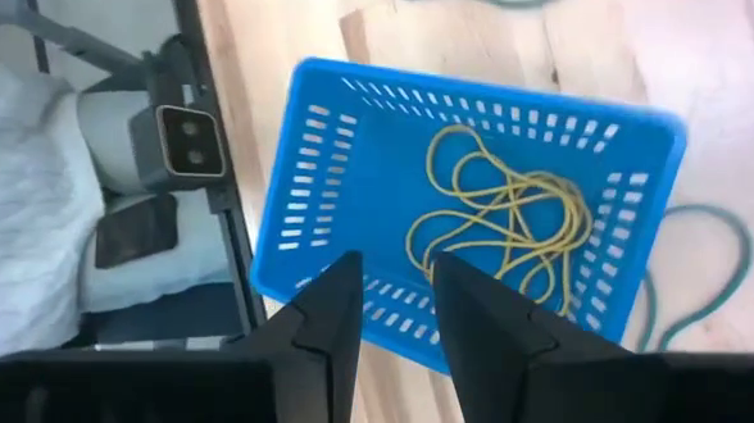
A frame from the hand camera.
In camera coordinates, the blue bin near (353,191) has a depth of 9.3 in.
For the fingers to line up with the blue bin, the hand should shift 0.6 in to the left.
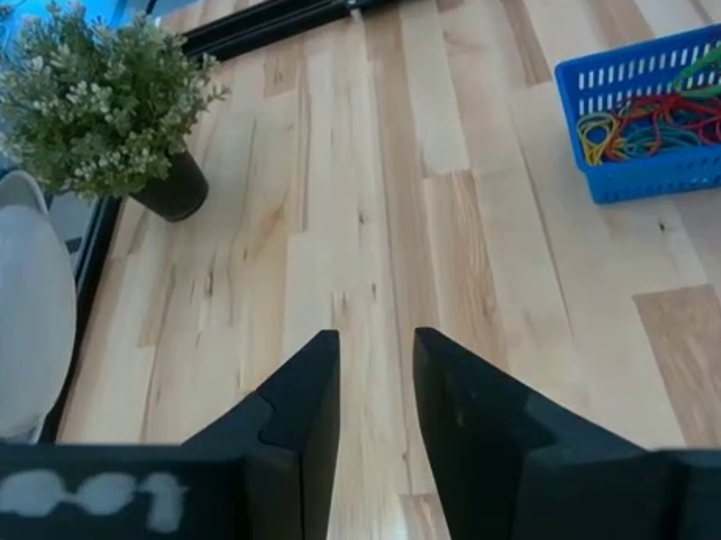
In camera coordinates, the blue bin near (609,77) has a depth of 15.6 in.
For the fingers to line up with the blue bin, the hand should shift 8.1 in to the right.
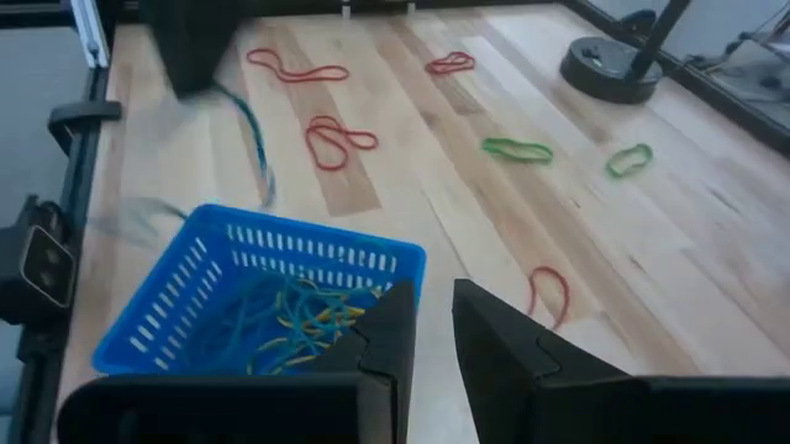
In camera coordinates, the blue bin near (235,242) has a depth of 10.9 in.
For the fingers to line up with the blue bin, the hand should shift 4.8 in to the left.
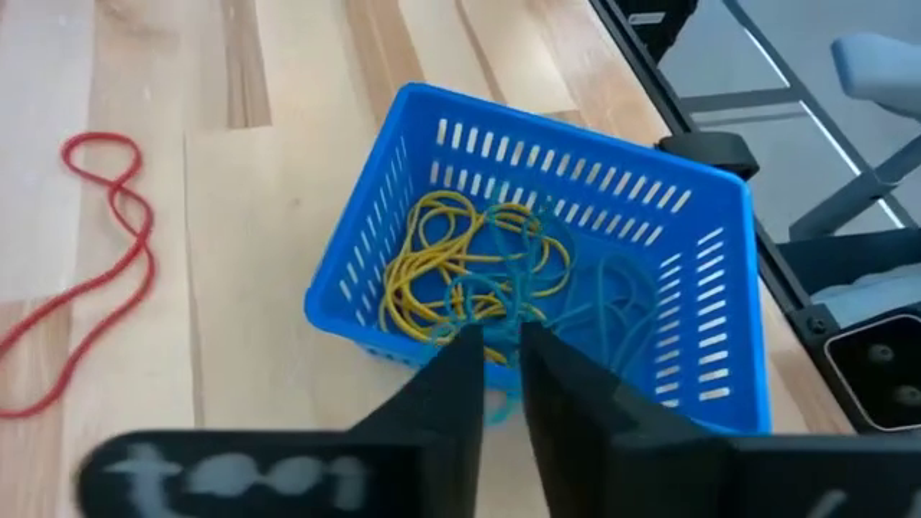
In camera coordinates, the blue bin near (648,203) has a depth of 8.5 in.
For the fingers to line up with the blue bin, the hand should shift 2.9 in to the right.
